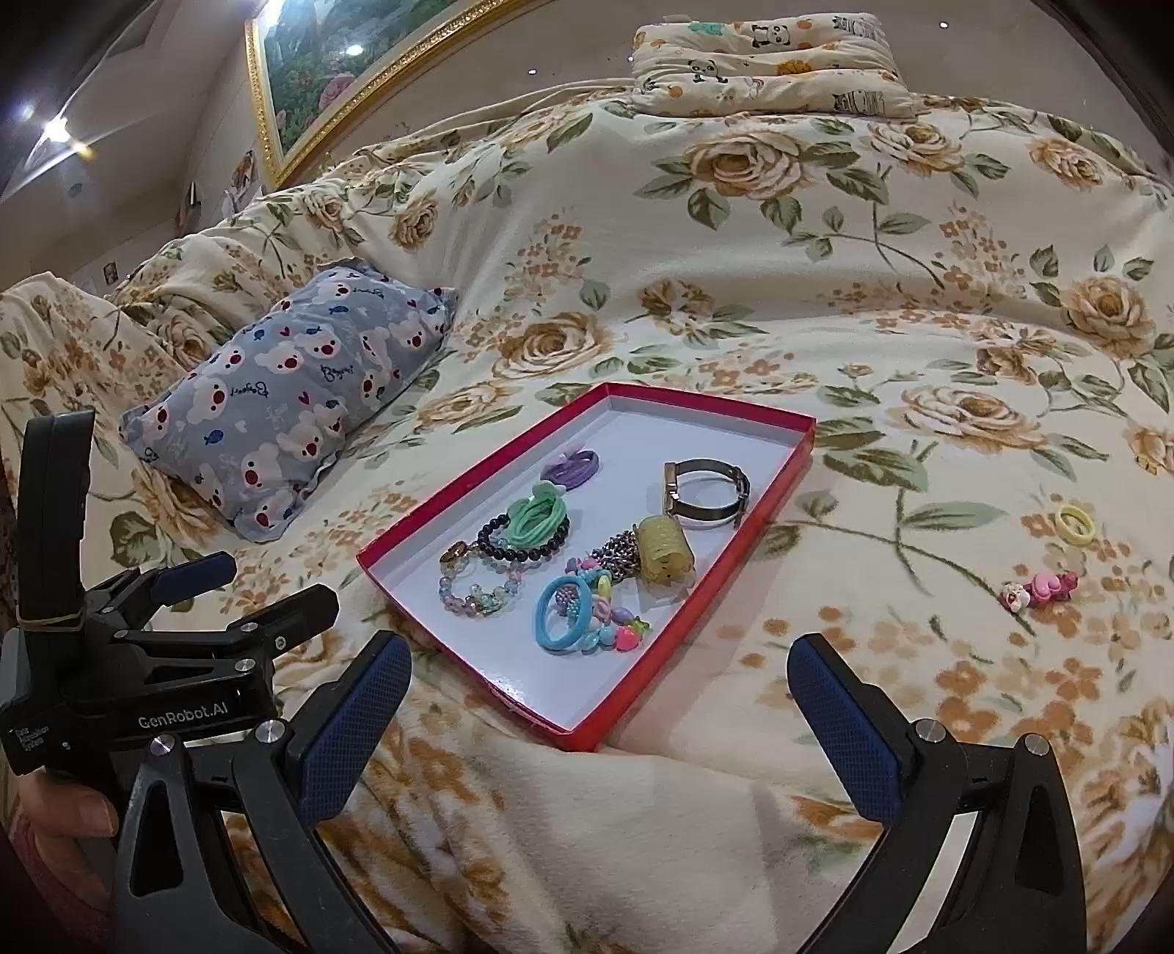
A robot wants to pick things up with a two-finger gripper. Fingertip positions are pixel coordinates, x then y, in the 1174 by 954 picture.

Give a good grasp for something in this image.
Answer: [[503, 510], [570, 495]]

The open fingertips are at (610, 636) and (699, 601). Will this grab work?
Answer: No

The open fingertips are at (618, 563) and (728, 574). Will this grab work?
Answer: No

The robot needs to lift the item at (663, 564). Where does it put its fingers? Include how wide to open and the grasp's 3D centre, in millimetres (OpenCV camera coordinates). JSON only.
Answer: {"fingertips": [[624, 575], [707, 553]], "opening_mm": 49, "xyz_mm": [40, 34, 253]}

